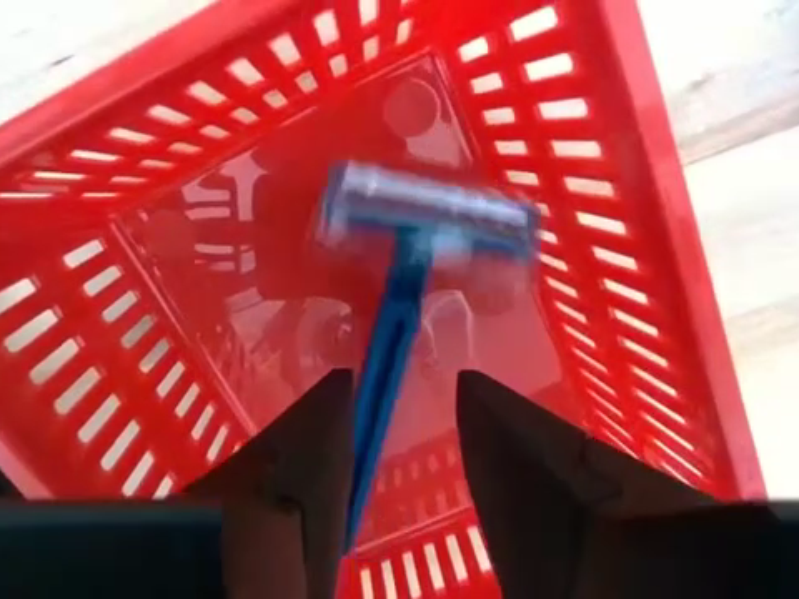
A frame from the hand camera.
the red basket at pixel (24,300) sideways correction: 3.0 inches left
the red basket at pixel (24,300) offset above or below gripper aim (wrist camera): 0.8 inches up
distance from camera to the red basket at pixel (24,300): 4.2 inches
